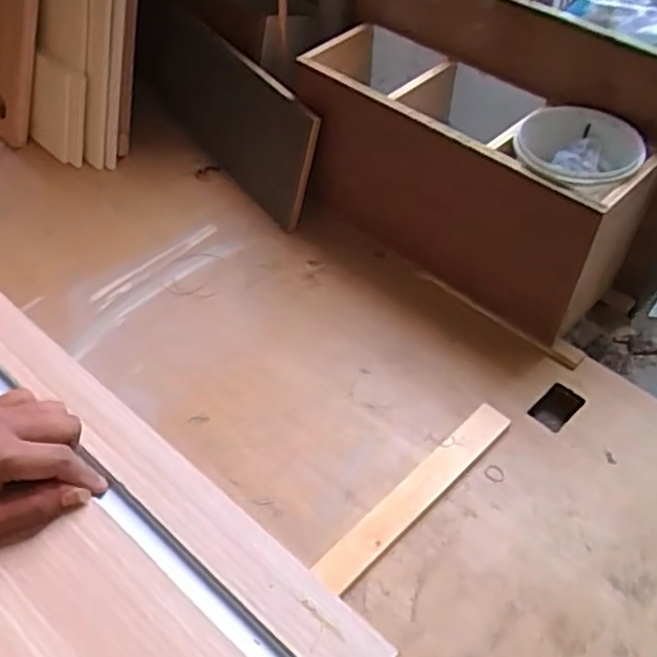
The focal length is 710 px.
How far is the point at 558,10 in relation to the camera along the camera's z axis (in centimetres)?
116.6

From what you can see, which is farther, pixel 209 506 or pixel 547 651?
pixel 547 651

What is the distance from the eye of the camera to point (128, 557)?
0.430 m

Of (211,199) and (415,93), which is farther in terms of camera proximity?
(211,199)

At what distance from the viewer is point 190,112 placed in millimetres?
1728

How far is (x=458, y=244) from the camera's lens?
1.368 m

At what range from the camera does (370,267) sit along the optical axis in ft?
4.824

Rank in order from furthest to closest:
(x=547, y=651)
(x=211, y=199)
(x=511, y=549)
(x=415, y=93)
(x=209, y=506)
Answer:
1. (x=211, y=199)
2. (x=415, y=93)
3. (x=511, y=549)
4. (x=547, y=651)
5. (x=209, y=506)

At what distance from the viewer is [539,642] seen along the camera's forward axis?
3.343ft

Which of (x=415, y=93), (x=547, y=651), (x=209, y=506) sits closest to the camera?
(x=209, y=506)

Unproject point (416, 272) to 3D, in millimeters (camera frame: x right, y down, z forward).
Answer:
(181, -115, 1449)

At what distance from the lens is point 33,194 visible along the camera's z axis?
164.0cm

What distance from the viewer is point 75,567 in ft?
1.381

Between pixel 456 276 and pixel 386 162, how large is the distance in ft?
0.854

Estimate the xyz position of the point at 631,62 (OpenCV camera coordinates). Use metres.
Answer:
(0.472, -0.415, 1.119)

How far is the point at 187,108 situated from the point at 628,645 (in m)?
1.446

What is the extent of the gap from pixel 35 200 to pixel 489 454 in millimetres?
1157

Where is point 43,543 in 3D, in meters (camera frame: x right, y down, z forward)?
(-0.176, 0.133, 0.431)

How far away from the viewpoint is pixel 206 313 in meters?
1.421

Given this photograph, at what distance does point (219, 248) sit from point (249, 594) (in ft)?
3.871

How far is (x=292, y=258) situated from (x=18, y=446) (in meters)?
1.103

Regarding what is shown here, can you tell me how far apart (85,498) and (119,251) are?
116.7cm

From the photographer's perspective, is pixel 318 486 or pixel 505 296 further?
pixel 505 296
